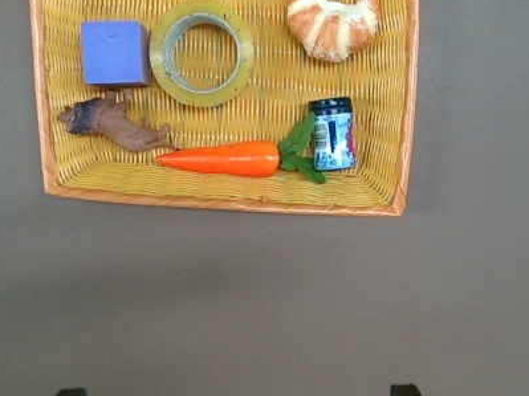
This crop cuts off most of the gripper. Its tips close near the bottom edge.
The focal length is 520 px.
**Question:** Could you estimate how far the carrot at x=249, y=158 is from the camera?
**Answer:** 0.577 meters

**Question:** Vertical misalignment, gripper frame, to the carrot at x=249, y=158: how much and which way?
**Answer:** up: 0.066 meters

